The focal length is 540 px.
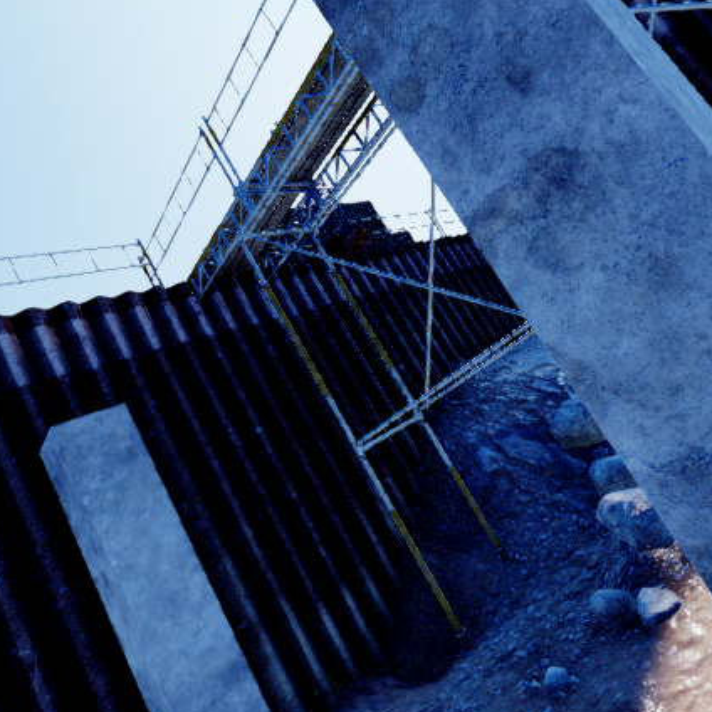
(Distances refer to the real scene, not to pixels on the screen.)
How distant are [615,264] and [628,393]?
34 cm

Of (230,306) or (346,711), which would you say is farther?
(230,306)

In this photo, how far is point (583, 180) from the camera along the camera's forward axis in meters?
1.25

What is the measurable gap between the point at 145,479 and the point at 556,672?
429 cm

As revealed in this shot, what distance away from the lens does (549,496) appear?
948 cm

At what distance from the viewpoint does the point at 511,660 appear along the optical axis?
647cm

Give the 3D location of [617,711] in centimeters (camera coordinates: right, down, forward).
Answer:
(217, 289, 448)

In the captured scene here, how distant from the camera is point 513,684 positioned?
5.97m

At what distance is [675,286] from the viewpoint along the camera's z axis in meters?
1.16

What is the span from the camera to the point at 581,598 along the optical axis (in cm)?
655

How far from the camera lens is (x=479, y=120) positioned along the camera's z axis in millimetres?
1399

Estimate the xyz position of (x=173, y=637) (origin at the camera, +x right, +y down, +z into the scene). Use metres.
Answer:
(-1.40, 2.20, 4.72)

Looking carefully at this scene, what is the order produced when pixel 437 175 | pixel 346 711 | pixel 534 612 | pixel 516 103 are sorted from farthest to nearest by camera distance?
1. pixel 346 711
2. pixel 534 612
3. pixel 437 175
4. pixel 516 103

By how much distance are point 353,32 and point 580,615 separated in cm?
664

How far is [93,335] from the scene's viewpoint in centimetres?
956

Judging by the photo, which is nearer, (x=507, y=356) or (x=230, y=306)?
(x=230, y=306)

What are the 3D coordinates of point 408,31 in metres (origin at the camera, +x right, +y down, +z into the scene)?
(0.16, -0.95, 1.48)

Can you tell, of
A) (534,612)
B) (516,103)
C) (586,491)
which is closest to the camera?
(516,103)

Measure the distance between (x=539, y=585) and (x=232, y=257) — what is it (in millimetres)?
7927

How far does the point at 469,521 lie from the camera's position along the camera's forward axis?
10367mm

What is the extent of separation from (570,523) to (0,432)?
334 inches

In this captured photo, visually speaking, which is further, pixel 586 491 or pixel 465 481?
pixel 465 481

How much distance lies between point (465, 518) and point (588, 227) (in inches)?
391
